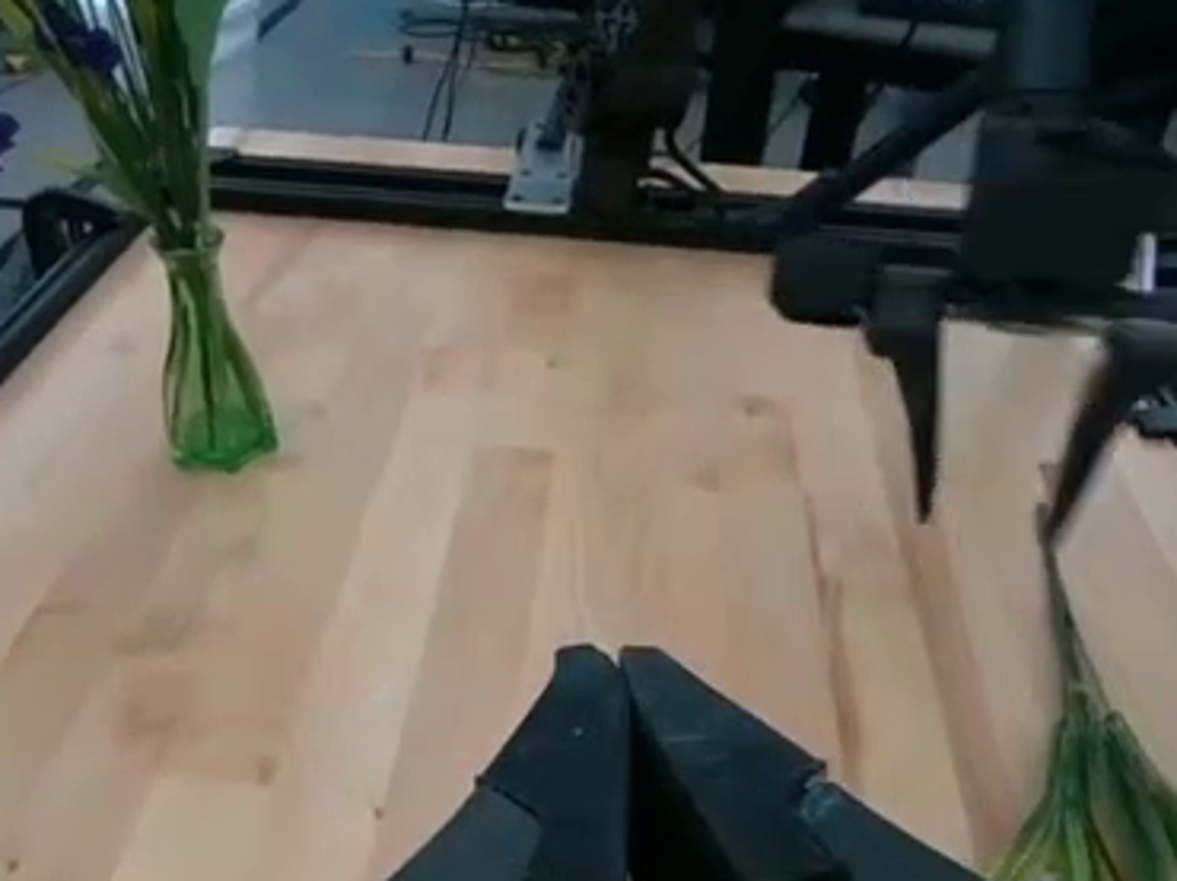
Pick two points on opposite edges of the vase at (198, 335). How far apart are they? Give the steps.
Physical size ~ 12.3 cm
Edges: (179, 250), (230, 470)
Size in pixels = sqrt((230 - 179)**2 + (470 - 250)**2) = 226 px
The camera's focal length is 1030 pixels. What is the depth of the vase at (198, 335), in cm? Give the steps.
Depth = focal length * physical size / size in pixels = 1030 * 12.3 / 226 = 56.1 cm
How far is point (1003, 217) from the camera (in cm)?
34.8
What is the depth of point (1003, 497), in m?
0.580
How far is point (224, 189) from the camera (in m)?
0.838
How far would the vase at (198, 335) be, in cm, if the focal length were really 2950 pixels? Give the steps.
Depth = focal length * physical size / size in pixels = 2950 * 12.3 / 226 = 160.6 cm
